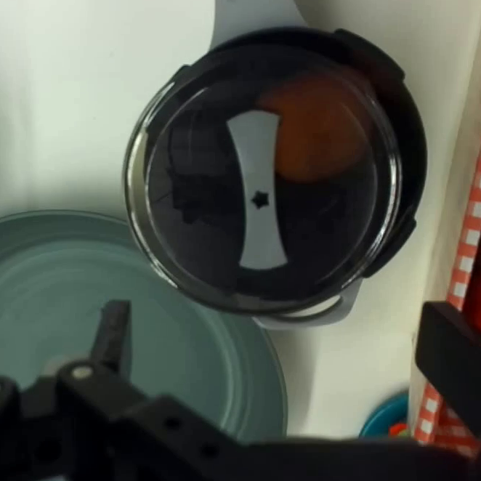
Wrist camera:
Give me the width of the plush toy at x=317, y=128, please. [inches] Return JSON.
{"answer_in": 1.4}
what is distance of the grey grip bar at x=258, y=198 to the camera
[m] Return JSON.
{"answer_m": 0.216}
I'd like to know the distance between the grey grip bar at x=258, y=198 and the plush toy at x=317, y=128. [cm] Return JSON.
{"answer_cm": 3.6}
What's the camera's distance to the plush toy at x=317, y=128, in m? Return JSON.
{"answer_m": 0.210}
